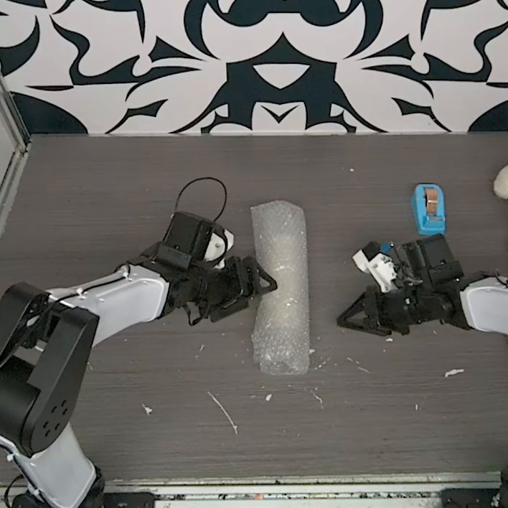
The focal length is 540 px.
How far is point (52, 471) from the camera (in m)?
0.56
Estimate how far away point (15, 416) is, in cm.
46.1
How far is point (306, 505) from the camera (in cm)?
76.8
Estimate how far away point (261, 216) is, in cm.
100.6
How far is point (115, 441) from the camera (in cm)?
83.3
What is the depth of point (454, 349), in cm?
92.1
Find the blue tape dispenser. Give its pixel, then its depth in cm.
(431, 215), 105.8 cm
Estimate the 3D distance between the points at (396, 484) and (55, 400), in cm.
55.9
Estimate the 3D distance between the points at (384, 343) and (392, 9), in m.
0.62
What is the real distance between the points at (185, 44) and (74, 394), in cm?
76.0
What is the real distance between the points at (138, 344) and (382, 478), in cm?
43.7
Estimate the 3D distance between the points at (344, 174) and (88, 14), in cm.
60.8
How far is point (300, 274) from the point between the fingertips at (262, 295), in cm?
7.8
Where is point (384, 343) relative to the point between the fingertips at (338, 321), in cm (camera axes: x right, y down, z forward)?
8.3, 4.2, 2.1
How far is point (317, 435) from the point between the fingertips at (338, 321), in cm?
17.7
